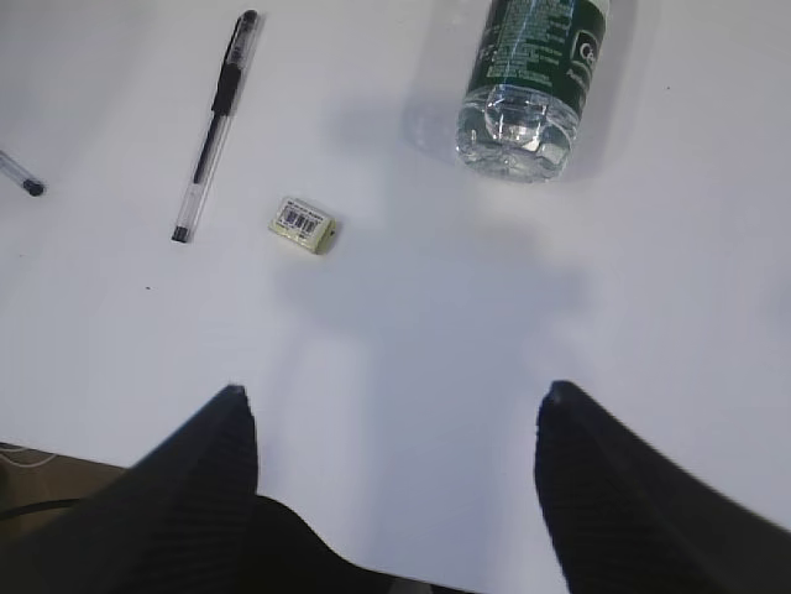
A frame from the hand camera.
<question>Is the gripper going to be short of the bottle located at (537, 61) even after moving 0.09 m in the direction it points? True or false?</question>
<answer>true</answer>
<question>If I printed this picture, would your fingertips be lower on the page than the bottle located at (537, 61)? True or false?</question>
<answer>true</answer>
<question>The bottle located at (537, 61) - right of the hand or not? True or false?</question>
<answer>true</answer>
